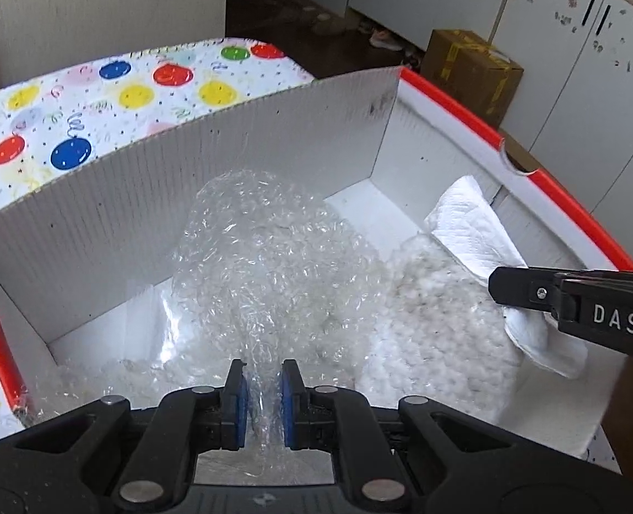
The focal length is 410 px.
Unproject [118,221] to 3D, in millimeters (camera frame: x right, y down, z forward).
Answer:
(-94, -18, 181)

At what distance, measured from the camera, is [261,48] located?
44.7 centimetres

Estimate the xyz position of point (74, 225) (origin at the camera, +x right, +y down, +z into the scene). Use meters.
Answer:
(-0.108, -0.015, 0.162)

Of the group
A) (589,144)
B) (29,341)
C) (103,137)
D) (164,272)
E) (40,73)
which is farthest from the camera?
(589,144)

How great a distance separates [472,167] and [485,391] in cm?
13.6

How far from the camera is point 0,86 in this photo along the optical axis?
781 millimetres

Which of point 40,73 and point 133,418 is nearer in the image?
point 133,418

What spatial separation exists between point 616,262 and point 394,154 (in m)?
0.17

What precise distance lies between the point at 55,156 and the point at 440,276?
0.31 m

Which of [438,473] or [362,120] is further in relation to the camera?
[362,120]

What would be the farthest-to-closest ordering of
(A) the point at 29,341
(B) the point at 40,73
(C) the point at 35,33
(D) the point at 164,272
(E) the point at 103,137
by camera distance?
(B) the point at 40,73
(C) the point at 35,33
(E) the point at 103,137
(D) the point at 164,272
(A) the point at 29,341

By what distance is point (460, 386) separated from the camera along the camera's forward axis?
0.584ft

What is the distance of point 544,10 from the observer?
1.24 meters

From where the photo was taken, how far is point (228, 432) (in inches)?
3.37

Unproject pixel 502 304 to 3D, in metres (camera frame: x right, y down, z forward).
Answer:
(0.084, 0.020, 0.171)

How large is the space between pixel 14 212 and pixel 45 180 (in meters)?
0.17

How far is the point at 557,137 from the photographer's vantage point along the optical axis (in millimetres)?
1465

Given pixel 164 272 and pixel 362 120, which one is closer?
pixel 164 272

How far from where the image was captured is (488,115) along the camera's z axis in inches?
61.39

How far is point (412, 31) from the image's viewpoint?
6.101ft

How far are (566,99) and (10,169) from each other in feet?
5.78

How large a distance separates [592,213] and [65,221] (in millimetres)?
1828

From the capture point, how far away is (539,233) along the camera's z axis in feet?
0.73
